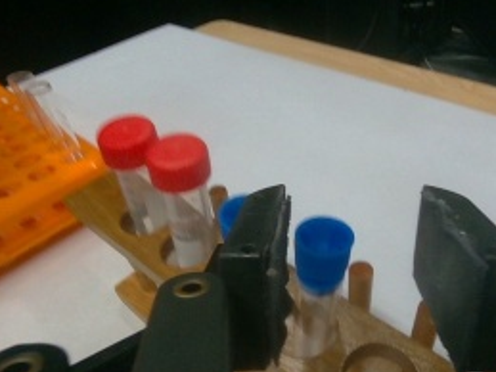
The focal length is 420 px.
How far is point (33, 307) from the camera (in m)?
0.253
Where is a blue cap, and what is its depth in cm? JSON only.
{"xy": [324, 234], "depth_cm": 11.1}
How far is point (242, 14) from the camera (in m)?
1.629
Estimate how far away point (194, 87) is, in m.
0.467
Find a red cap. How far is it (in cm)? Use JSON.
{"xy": [179, 162], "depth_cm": 13.5}
